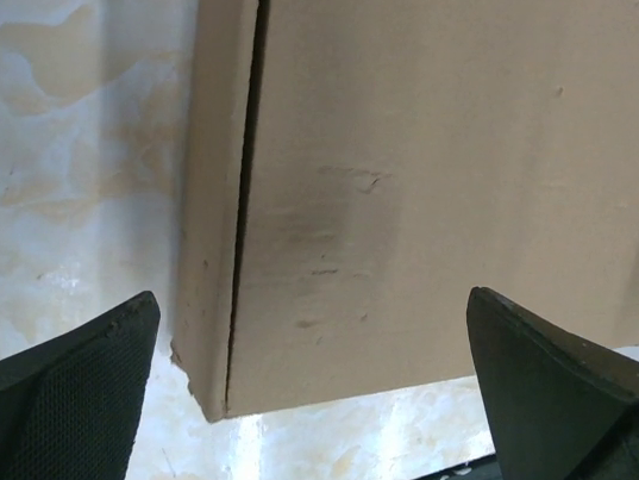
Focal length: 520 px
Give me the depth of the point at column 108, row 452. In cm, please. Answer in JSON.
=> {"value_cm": 11.1}
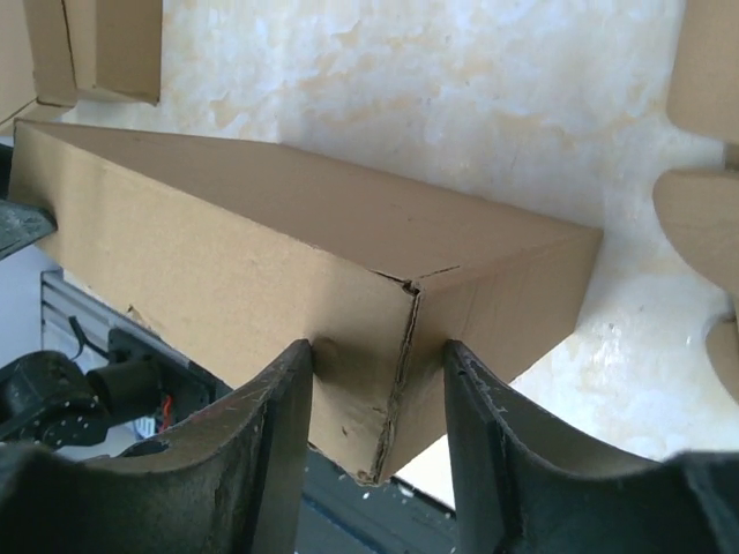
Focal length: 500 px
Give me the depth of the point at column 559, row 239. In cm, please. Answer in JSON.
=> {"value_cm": 21.2}
